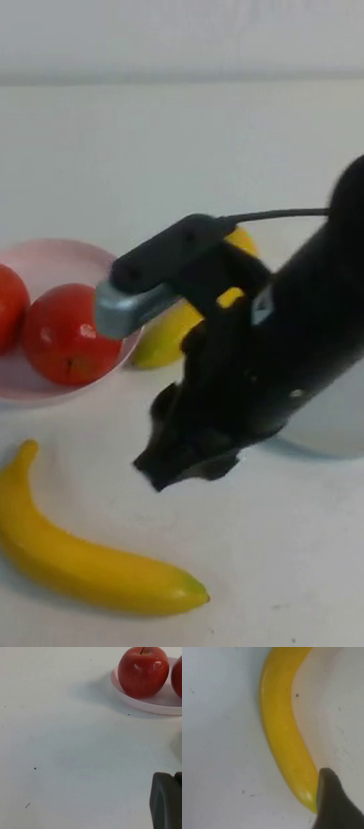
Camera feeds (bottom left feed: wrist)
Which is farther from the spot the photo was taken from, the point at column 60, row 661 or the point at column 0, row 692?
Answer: the point at column 60, row 661
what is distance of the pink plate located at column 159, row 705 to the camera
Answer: 37.7 cm
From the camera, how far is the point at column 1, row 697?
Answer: 41.4 cm
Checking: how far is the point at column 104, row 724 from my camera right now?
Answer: 34.6 cm
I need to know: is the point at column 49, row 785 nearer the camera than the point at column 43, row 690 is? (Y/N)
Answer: Y
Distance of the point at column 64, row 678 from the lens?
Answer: 46.2 cm
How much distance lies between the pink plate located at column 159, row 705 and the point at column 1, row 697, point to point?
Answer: 27.6 cm
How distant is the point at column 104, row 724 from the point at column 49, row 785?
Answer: 13.2 cm
